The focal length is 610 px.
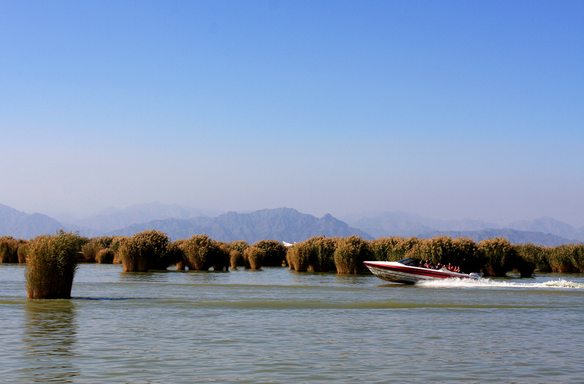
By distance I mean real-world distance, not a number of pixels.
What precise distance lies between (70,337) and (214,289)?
1620 centimetres

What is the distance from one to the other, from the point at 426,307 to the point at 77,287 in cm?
1714

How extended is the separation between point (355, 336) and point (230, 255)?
145ft

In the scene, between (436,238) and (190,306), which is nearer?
(190,306)

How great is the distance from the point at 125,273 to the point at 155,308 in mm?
23352

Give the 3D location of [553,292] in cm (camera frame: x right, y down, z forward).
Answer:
(1318, 505, 3091)

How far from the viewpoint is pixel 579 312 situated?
72.0 ft

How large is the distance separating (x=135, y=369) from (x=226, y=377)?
72.4 inches

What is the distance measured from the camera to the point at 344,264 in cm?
4744

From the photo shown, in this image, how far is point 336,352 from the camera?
13414 millimetres

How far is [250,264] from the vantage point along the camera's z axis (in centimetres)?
5803

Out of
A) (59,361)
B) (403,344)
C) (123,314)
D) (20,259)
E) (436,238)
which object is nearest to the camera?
(59,361)

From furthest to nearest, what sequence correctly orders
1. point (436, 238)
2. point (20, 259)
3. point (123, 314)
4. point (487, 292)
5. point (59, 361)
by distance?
point (20, 259)
point (436, 238)
point (487, 292)
point (123, 314)
point (59, 361)

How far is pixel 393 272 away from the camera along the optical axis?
37000 millimetres

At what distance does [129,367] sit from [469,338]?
341 inches

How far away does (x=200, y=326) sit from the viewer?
17.1m

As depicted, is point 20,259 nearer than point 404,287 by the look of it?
No

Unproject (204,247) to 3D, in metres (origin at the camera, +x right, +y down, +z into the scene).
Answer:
(-7.15, 4.54, 49.91)

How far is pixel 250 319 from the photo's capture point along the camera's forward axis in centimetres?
1888

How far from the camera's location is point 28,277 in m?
22.2

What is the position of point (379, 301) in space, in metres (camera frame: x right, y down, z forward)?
(3.57, 4.50, 25.14)

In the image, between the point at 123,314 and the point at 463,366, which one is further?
the point at 123,314

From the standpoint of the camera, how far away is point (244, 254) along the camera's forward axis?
2397 inches
